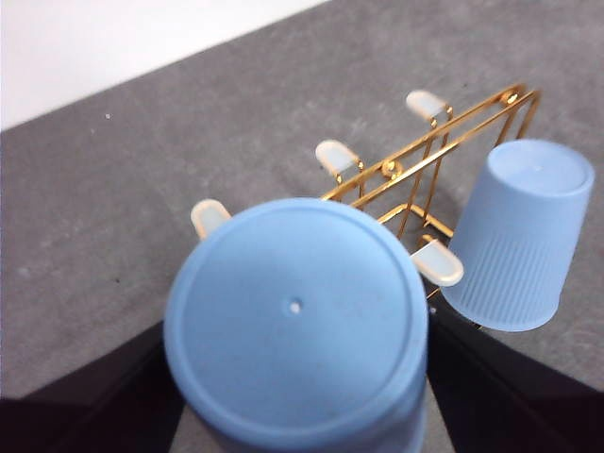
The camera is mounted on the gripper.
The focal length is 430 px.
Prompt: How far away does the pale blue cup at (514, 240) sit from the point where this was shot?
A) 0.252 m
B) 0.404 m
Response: A)

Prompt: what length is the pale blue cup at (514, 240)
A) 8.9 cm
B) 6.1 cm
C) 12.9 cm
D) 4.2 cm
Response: C)

